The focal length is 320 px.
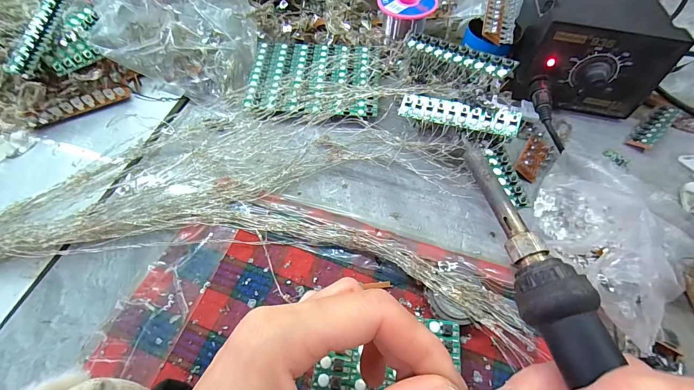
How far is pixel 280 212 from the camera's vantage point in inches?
10.34

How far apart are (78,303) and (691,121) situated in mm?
558

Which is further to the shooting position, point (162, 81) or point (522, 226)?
point (162, 81)

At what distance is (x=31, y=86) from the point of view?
29.3 centimetres

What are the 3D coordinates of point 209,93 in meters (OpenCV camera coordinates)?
(-0.139, -0.102, 0.327)

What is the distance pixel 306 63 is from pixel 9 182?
0.292 meters

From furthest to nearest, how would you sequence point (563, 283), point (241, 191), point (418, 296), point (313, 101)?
point (313, 101), point (241, 191), point (418, 296), point (563, 283)

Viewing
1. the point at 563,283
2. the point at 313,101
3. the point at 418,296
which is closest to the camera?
the point at 563,283

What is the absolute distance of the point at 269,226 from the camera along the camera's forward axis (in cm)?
25.2

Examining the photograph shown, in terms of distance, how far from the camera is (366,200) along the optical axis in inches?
10.88

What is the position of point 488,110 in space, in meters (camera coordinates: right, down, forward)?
(0.112, -0.067, 0.258)

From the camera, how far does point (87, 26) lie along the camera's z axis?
12.76 inches

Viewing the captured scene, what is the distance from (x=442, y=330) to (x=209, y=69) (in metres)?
0.315

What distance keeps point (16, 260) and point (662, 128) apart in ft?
1.850

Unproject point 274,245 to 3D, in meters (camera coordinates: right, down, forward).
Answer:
(-0.056, 0.040, 0.252)

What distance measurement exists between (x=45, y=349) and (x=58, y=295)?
0.117 feet

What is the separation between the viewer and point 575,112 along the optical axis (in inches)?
12.94

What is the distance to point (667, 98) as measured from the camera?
1.085 feet

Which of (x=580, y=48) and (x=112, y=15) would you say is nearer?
(x=580, y=48)

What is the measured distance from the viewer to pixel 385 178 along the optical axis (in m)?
0.288

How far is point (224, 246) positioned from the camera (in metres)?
0.248

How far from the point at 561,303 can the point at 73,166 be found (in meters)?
0.366
